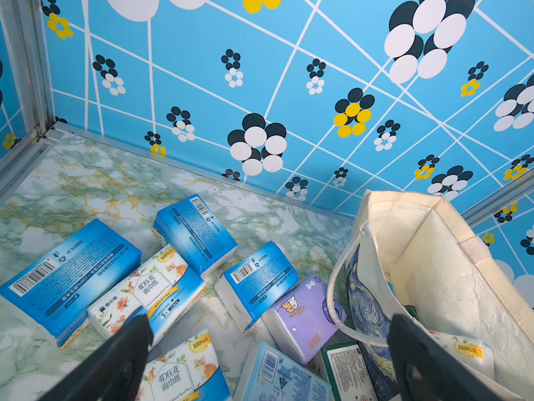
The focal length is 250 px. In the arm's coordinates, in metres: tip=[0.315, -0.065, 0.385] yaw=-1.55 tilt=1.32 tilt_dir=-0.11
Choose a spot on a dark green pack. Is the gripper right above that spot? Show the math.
Dark green pack: pixel (347, 379)
Spot straight below the gripper: below the picture
Error right in the picture: about 0.309 m
Error up in the picture: about 0.065 m
Picture right, in the arm's axes = (cos(yaw), sin(yaw)) = (cos(-1.55), sin(-1.55)) = (0.021, -1.000)
Picture up, in the arm's axes = (-sin(yaw), cos(yaw)) = (1.000, 0.021)
Move = error right * picture right + error up * picture up = 0.309 * (0.021, -1.000) + 0.065 * (1.000, 0.021) = (0.071, -0.308) m
Goal = tip + move = (0.315, -0.065) + (0.071, -0.308) = (0.386, -0.373) m
Length of the move = sqrt(0.071^2 + (-0.308)^2) = 0.316 m
Lined up (within 0.02 m)? 0.316 >= 0.02, so no
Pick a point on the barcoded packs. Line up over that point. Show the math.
Barcoded packs: pixel (70, 271)
Spot straight below the gripper: below the picture
Error right in the picture: about -0.141 m
Error up in the picture: about 0.135 m
Picture right, in the arm's axes = (cos(yaw), sin(yaw)) = (cos(-1.55), sin(-1.55)) = (0.021, -1.000)
Picture up, in the arm's axes = (-sin(yaw), cos(yaw)) = (1.000, 0.021)
Move = error right * picture right + error up * picture up = -0.141 * (0.021, -1.000) + 0.135 * (1.000, 0.021) = (0.132, 0.144) m
Goal = tip + move = (0.315, -0.065) + (0.132, 0.144) = (0.447, 0.079) m
Length of the move = sqrt(0.132^2 + 0.144^2) = 0.195 m
Already lined up (within 0.02 m)? 0.195 >= 0.02, so no
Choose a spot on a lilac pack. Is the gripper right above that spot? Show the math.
Lilac pack: pixel (305, 317)
Spot straight below the gripper: below the picture
Error right in the picture: about 0.230 m
Error up in the picture: about 0.143 m
Picture right, in the arm's axes = (cos(yaw), sin(yaw)) = (cos(-1.55), sin(-1.55)) = (0.021, -1.000)
Picture up, in the arm's axes = (-sin(yaw), cos(yaw)) = (1.000, 0.021)
Move = error right * picture right + error up * picture up = 0.230 * (0.021, -1.000) + 0.143 * (1.000, 0.021) = (0.148, -0.227) m
Goal = tip + move = (0.315, -0.065) + (0.148, -0.227) = (0.463, -0.292) m
Length of the move = sqrt(0.148^2 + (-0.227)^2) = 0.271 m
Lined up (within 0.02 m)? 0.271 >= 0.02, so no
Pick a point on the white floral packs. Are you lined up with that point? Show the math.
White floral packs: pixel (147, 290)
Spot straight below the gripper: below the picture
Error right in the picture: about -0.042 m
Error up in the picture: about 0.132 m
Picture right, in the arm's axes = (cos(yaw), sin(yaw)) = (cos(-1.55), sin(-1.55)) = (0.021, -1.000)
Picture up, in the arm's axes = (-sin(yaw), cos(yaw)) = (1.000, 0.021)
Move = error right * picture right + error up * picture up = -0.042 * (0.021, -1.000) + 0.132 * (1.000, 0.021) = (0.131, 0.045) m
Goal = tip + move = (0.315, -0.065) + (0.131, 0.045) = (0.446, -0.020) m
Length of the move = sqrt(0.131^2 + 0.045^2) = 0.139 m
Lined up (within 0.02 m)? 0.139 >= 0.02, so no
